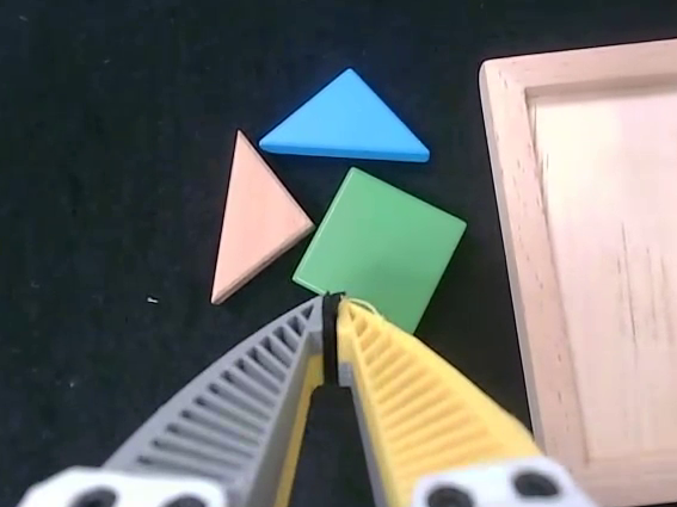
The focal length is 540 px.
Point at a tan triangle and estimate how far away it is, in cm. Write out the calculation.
Pixel: (254, 218)
Opposite edges: (224, 216), (311, 230)
Size in the image = sqrt((311 - 224)^2 + (230 - 216)^2) = 88 px
Real size ≈ 2.4 cm
Distance from the camera = focal length * real size / size in the image = 540 * 2.4 / 88 = 14.7 cm
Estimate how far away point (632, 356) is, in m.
0.143
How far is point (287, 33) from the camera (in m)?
0.163
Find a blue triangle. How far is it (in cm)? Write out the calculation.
Pixel: (345, 123)
Opposite edges: (343, 158), (349, 69)
Size in the image = sqrt((349 - 343)^2 + (158 - 69)^2) = 89 px
Real size ≈ 2.5 cm
Distance from the camera = focal length * real size / size in the image = 540 * 2.5 / 89 = 15.2 cm
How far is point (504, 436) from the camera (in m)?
0.085
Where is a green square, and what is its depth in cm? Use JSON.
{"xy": [383, 249], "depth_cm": 14.3}
